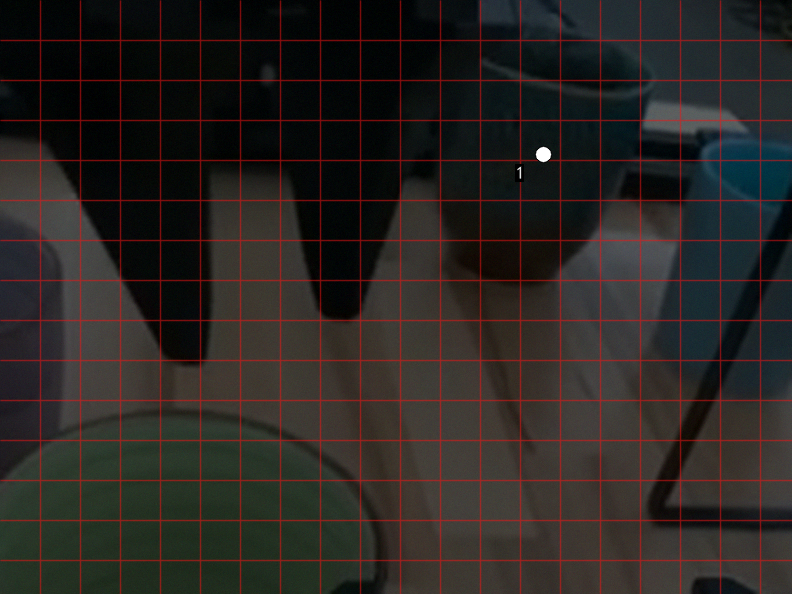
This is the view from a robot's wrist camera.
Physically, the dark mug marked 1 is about thirteen centimetres in length.
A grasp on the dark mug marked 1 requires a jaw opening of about eight centimetres.
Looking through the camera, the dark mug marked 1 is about fifty-one centimetres away.
